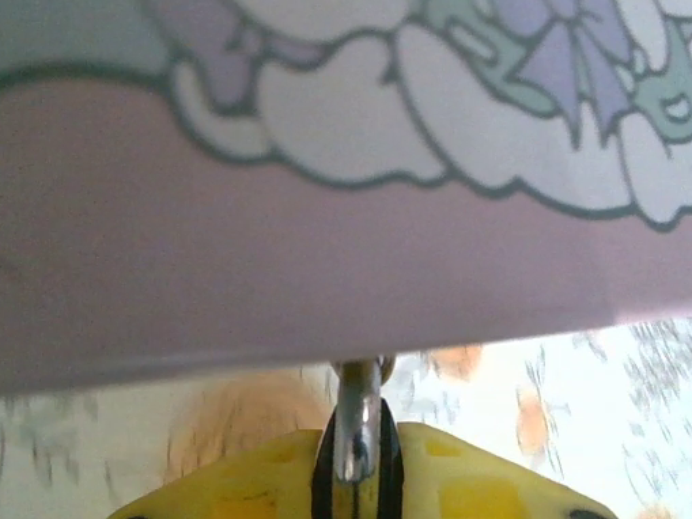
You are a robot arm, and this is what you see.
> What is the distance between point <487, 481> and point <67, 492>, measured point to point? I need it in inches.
About 2.6 in.
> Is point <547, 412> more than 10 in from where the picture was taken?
Nope.
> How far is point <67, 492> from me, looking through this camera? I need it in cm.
About 8.6 cm.
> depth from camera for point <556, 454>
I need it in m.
About 0.151 m.
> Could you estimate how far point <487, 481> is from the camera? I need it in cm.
About 7.1 cm.
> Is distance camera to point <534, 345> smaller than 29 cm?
Yep.
